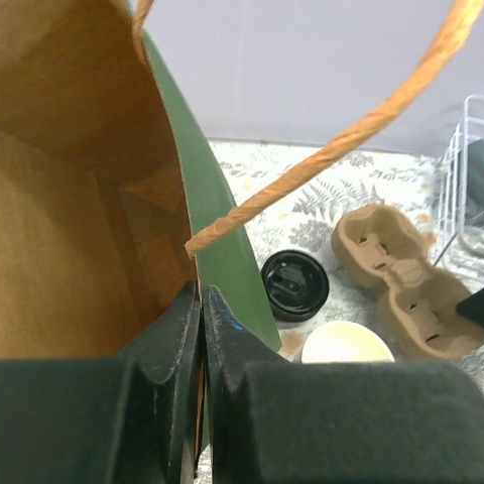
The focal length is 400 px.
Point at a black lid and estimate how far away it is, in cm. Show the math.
Pixel: (295, 279)
Edge pixels: (286, 250), (307, 319)
Size in the image = √((307 - 286)² + (319 - 250)²) = 72 px
Physical size ≈ 9.2 cm
Distance from the camera = focal length · physical size / size in the image = 400 · 9.2 / 72 = 51.1 cm
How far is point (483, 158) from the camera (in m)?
0.566
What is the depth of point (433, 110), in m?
0.650
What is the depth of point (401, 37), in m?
0.557
